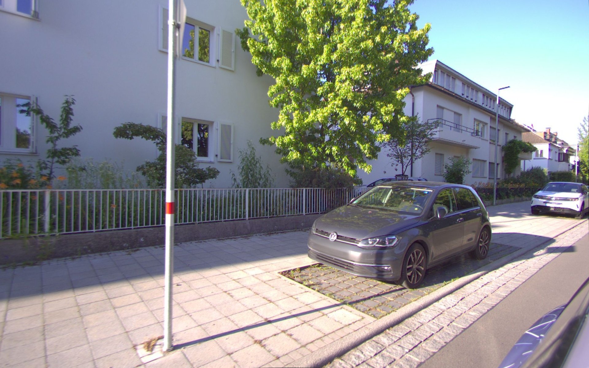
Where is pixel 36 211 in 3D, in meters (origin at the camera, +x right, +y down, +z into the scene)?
(-4.36, 0.51, 5.24)

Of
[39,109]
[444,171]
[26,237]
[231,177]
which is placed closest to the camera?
[26,237]

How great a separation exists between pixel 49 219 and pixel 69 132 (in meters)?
2.17

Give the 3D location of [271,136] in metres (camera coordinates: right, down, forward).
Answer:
(-0.63, -1.38, 9.92)

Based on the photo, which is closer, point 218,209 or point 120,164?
point 218,209

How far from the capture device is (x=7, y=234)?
4.72 metres

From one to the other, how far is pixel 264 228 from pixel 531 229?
8.58 m

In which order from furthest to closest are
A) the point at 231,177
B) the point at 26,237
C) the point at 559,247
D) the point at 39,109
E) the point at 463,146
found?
the point at 463,146
the point at 231,177
the point at 559,247
the point at 39,109
the point at 26,237

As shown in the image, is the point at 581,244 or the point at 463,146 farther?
the point at 463,146

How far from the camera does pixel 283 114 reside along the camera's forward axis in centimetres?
941

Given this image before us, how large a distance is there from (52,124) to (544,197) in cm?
1906

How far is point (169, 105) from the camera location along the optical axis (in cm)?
878

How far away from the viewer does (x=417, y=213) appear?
4.55m

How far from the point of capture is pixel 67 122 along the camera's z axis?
7084 mm

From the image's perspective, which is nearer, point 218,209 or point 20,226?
point 20,226

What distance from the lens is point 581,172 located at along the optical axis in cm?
4295

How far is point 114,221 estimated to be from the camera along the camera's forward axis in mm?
5596

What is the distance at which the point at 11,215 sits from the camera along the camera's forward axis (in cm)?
491

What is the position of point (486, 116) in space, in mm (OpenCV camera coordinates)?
(16133, -5094, 25135)

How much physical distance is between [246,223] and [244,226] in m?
0.08

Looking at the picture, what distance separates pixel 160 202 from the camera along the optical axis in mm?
7339

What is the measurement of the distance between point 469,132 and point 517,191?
17.6ft

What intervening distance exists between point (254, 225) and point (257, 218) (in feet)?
0.64
